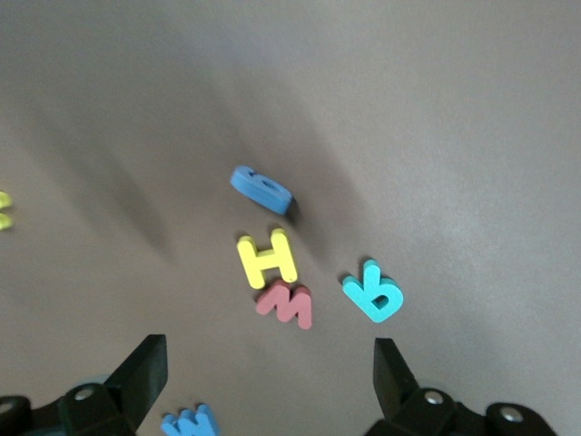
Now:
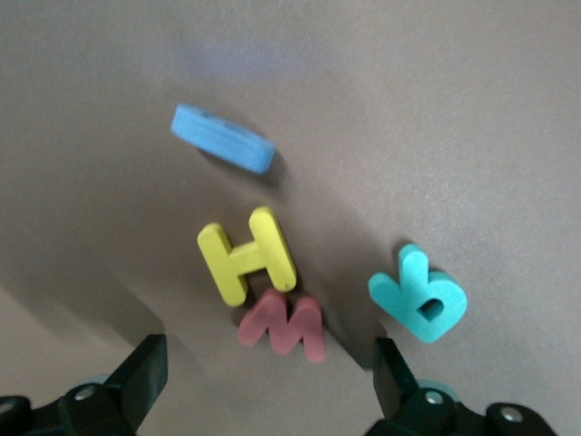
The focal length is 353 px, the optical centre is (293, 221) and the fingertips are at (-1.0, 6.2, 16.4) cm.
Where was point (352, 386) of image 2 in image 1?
[328, 347]
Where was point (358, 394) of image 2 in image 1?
[331, 353]
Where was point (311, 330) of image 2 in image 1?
[303, 308]
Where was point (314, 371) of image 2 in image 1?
[303, 335]
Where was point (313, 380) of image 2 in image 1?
[302, 340]
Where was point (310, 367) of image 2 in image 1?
[301, 332]
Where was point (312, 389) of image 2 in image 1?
[301, 346]
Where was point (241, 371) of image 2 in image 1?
[255, 331]
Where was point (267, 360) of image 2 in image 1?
[273, 324]
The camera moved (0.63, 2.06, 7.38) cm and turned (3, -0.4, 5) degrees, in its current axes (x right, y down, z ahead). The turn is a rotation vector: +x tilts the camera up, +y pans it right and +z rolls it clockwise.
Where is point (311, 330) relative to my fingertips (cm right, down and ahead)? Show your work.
Match in image 1: (303, 308)
Lens distortion: small
Without the rotation = (303, 308) rotated by (-3, 0.4, -5) degrees = (314, 327)
Disparity in x = 314 − 311 = 3 px, too small to triangulate
Depth by eye ≈ 13.2 cm
Right of the camera = (x − centre x) × depth / focal length = (311 − 293) × 13.2 / 353 = 0.7 cm
Down from the camera = (y − centre y) × depth / focal length = (330 − 221) × 13.2 / 353 = 4.1 cm
Offset = (right, down, depth) − fingertips = (0.7, 4.1, 13.2) − (-1.0, 6.2, 16.4) = (1.7, -2.1, -3.2) cm
Is that point where the fingertips would close? no
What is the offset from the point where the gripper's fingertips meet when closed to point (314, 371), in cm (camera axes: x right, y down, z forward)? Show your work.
Match in image 1: (303, 335)
Lens distortion: small
Without the rotation = (303, 335) rotated by (-3, 0.4, -5) degrees = (317, 354)
Disparity in y = 354 − 371 = -17 px
Pixels from centre = 354 − 221 = 133 px
Depth = (focal length × move down − pixels from centre × move ahead) / disparity = (353 × 2.06 − 133 × 7.38) / (-17) = (727.18 − 981.54) / (-17) = -254.36 / (-17) = 15.0 cm
Right of the camera = (x − centre x) × depth / focal length = (314 − 293) × 15.0 / 353 = 0.9 cm
Down from the camera = (y − centre y) × depth / focal length = (371 − 221) × 15.0 / 353 = 6.4 cm
Offset = (right, down, depth) − fingertips = (0.9, 6.4, 15.0) − (-1.0, 6.2, 16.4) = (1.9, 0.2, -1.4) cm
Is that point where the fingertips would close? yes
